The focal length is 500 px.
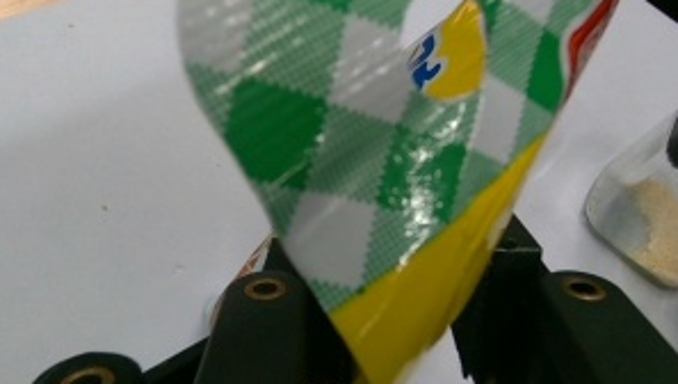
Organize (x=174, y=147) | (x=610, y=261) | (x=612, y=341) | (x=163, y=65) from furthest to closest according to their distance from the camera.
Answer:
(x=610, y=261) → (x=163, y=65) → (x=174, y=147) → (x=612, y=341)

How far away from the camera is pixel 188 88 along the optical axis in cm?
26.4

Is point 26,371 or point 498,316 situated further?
point 26,371

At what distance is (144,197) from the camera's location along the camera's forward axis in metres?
0.222

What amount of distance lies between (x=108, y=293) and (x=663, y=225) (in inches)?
10.90

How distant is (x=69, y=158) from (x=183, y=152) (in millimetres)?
49

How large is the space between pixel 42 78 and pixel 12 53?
0.021 metres

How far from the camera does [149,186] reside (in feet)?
0.742

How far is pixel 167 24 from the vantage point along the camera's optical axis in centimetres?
28.5

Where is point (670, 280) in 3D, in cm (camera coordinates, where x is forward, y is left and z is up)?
(28.1, -19.1, -5.1)

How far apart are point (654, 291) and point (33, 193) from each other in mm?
329

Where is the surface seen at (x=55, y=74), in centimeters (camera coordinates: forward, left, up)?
(24.5, 13.9, 5.8)

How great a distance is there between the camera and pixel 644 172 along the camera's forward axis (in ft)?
0.861

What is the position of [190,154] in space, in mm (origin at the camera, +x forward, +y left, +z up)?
(242, 72, 18)

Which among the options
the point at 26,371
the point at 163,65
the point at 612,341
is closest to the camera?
the point at 612,341

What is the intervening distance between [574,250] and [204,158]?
212 mm

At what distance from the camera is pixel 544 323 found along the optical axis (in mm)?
71

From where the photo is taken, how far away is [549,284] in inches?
2.97

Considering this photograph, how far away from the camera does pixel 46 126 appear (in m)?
0.227

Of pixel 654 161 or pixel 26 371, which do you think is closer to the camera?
pixel 26 371

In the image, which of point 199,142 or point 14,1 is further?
point 14,1

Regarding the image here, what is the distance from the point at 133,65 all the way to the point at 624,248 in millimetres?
291

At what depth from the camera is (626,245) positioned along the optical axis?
0.282 meters
